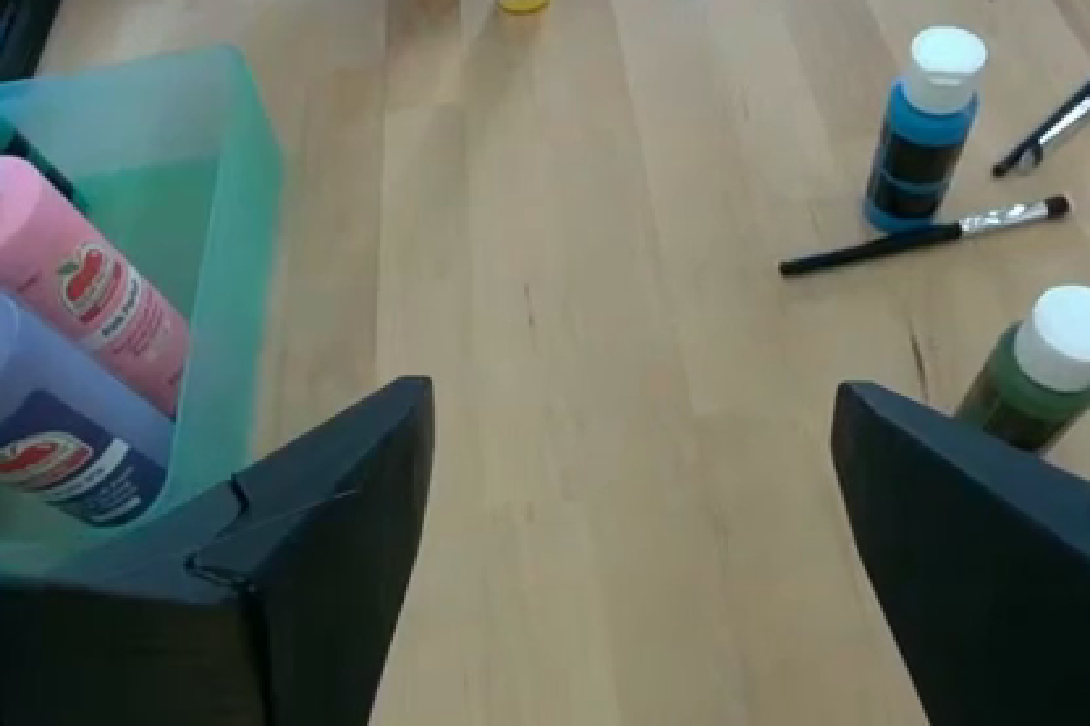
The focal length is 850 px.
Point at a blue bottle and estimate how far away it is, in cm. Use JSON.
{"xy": [926, 124], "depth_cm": 33.8}
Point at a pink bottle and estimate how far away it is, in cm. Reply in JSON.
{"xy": [1, 234], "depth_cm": 28.7}
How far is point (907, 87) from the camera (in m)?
0.334
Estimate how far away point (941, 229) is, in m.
0.387
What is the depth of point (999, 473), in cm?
7.8
